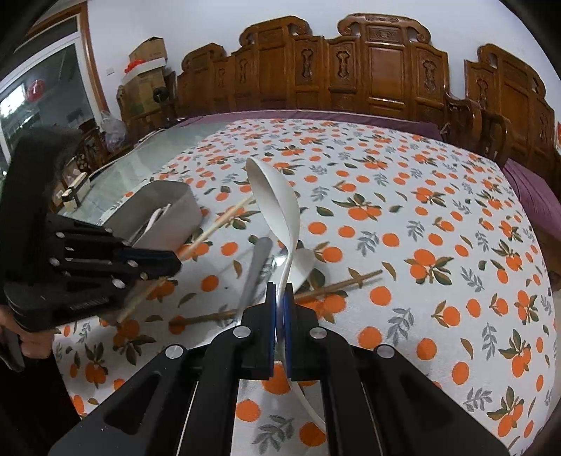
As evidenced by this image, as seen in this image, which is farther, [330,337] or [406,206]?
[406,206]

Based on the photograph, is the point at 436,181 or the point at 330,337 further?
the point at 436,181

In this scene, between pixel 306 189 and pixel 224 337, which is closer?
pixel 224 337

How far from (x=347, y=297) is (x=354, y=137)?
0.399m

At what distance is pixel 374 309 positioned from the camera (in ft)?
0.559

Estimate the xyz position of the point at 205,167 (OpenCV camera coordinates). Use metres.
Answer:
(-0.158, -0.148, 0.428)

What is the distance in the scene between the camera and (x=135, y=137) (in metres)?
1.438

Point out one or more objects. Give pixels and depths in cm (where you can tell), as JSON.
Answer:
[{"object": "glass-topped strip", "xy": [140, 168]}, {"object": "orange-print cloth", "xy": [421, 228], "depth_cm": 22.6}, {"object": "large white ladle", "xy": [274, 196]}]

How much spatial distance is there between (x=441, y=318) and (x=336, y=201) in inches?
7.74

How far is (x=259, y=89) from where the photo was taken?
1206 mm

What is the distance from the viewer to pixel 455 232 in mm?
212

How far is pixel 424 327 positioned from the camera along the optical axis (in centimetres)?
14.7

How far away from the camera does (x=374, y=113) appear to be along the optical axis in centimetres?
94.3

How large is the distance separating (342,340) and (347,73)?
130.1cm

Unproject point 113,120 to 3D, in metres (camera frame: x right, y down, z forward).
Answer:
(-1.493, -1.049, 1.302)

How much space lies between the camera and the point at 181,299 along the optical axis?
20.6 centimetres

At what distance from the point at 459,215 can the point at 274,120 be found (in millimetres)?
579

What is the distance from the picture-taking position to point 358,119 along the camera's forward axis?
0.897 metres
